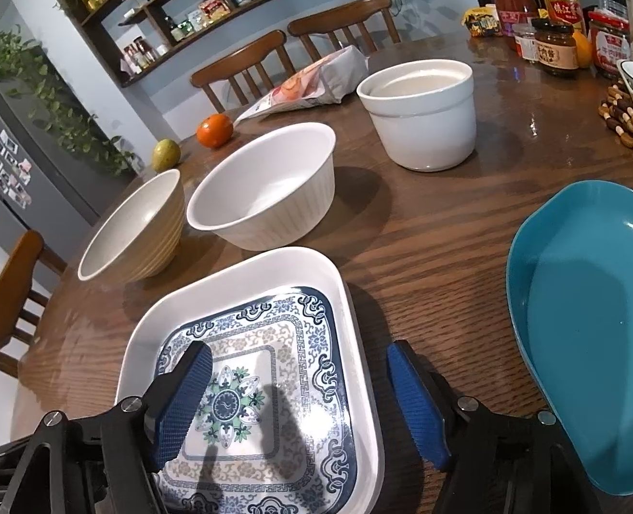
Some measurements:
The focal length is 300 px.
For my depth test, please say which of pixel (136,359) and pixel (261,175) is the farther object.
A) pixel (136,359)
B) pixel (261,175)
B

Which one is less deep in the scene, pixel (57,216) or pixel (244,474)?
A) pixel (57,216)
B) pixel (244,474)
B

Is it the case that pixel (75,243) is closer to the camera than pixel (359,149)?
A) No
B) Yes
A

